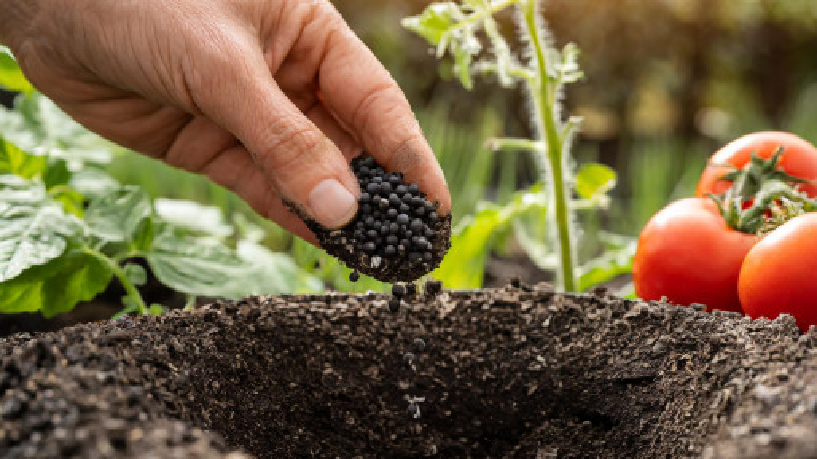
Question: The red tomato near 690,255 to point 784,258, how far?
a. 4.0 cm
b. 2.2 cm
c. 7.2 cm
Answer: c. 7.2 cm

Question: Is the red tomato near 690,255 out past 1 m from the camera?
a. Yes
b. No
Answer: b. No

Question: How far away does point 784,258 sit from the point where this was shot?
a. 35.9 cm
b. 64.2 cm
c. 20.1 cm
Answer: b. 64.2 cm

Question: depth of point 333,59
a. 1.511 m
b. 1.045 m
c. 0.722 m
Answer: c. 0.722 m

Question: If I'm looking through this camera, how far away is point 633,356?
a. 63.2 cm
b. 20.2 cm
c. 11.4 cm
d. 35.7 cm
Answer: a. 63.2 cm

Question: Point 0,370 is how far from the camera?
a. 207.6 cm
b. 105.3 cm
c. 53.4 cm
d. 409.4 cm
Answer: c. 53.4 cm

